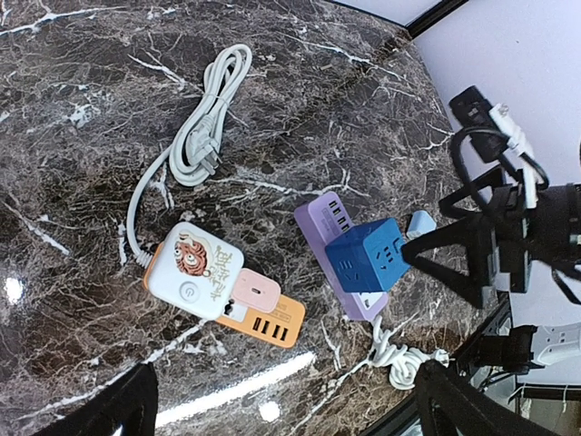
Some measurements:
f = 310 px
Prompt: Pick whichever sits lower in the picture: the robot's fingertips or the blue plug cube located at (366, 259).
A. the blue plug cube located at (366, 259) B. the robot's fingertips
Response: B

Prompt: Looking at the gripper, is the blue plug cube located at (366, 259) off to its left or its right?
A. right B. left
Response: A

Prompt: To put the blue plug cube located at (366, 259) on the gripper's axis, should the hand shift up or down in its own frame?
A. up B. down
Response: B

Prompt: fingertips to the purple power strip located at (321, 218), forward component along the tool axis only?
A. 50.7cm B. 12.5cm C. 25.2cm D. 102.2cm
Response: C

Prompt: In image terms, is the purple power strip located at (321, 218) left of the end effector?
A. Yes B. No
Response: B

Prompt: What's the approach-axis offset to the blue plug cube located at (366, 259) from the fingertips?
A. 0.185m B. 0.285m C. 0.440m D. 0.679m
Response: A

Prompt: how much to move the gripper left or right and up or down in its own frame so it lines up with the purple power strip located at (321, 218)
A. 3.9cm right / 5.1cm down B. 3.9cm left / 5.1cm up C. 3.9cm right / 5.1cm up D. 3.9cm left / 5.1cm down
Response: A

